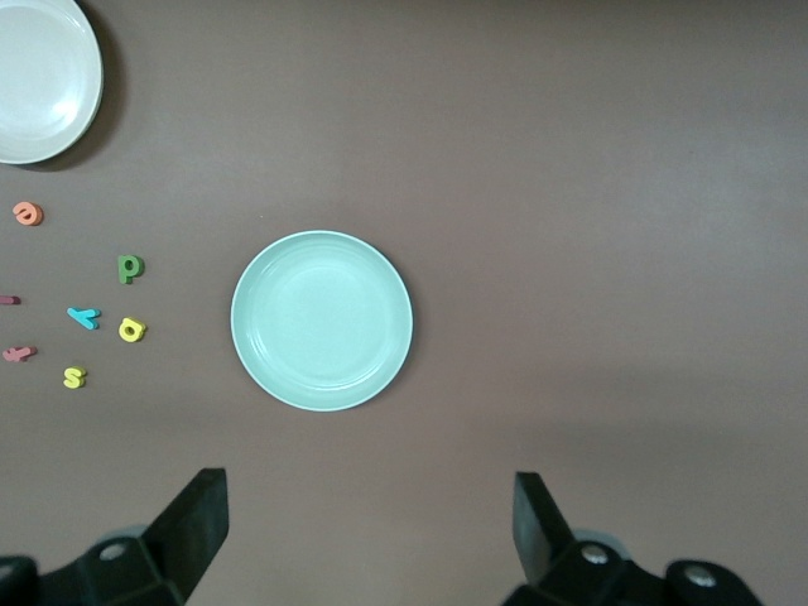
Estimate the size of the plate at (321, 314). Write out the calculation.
True size ≈ 19.8 cm
Opposite edges: (231, 321), (412, 321)
Apparent size = 412 − 231 = 181 px
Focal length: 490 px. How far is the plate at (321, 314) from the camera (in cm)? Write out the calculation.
Depth = focal length × true size ÷ apparent size = 490 × 19.8 ÷ 181 = 53.6 cm
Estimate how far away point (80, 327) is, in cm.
56.8
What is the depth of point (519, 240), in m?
0.54
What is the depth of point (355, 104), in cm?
52.7
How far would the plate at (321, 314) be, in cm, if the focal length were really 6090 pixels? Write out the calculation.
Depth = focal length × true size ÷ apparent size = 6090 × 19.8 ÷ 181 = 666.2 cm
